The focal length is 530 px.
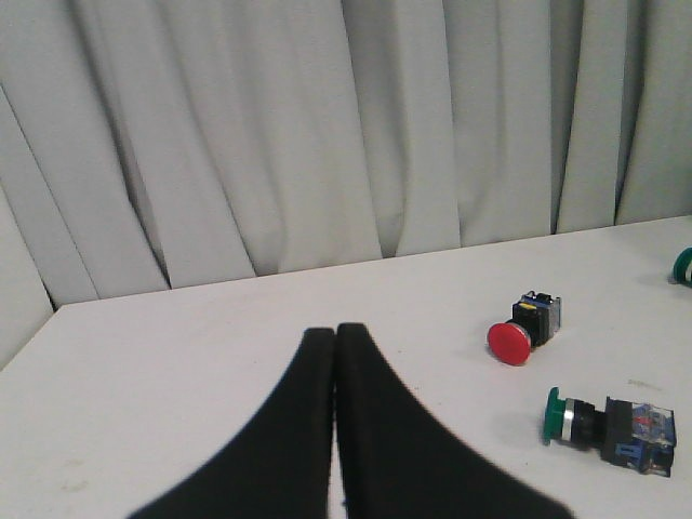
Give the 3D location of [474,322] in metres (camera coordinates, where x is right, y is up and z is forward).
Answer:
(0.122, -0.081, 0.511)

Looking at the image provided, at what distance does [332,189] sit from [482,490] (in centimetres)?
56.5

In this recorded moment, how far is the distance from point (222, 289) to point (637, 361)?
0.440m

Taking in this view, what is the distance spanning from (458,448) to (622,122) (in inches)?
25.26

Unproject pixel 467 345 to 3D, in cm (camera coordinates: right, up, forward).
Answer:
(10.8, -9.6, 47.9)

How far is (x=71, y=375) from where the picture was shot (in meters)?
0.512

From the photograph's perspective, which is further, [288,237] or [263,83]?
[288,237]

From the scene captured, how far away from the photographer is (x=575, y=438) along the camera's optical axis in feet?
1.143

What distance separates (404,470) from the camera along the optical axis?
65mm

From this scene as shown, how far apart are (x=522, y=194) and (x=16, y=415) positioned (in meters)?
0.567

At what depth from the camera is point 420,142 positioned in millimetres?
594

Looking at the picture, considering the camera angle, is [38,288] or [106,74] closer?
[106,74]

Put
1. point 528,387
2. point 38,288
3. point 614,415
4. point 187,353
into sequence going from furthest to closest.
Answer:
point 38,288, point 187,353, point 528,387, point 614,415

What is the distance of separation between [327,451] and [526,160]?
599 millimetres

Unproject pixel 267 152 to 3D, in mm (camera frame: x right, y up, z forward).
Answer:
(-89, 95, 599)

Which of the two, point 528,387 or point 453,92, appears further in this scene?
point 453,92

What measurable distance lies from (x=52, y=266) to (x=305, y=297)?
302mm

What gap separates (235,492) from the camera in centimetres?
6.2

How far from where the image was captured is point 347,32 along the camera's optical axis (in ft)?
1.819

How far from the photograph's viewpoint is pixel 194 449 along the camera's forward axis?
40.1 cm

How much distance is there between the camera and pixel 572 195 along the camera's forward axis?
0.647 meters

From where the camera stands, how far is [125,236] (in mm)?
619

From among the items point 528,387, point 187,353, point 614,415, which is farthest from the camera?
point 187,353
